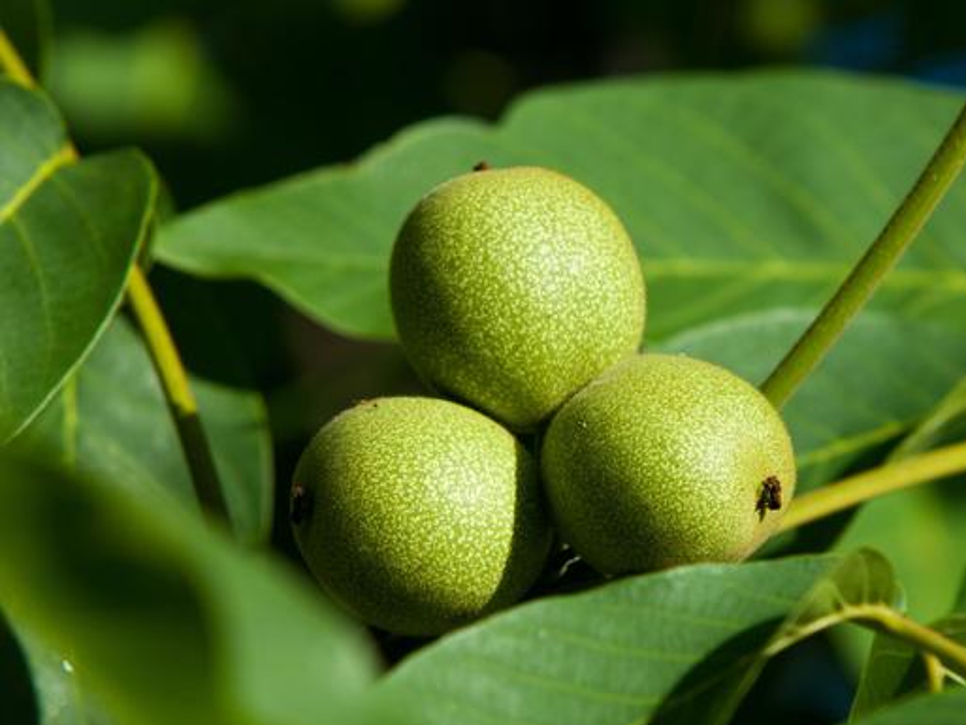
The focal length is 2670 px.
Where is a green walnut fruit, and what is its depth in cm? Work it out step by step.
Location: (515, 290)
Edge pixels: (407, 219), (620, 358)
Apparent size = sqrt((620 - 407)^2 + (358 - 219)^2) = 254 px
Real size: about 4.3 cm
Distance from the camera = focal length * real size / apparent size = 2670 * 4.3 / 254 = 45.2 cm
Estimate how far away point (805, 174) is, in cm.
59.8
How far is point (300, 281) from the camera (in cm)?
53.5
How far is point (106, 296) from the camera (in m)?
0.459
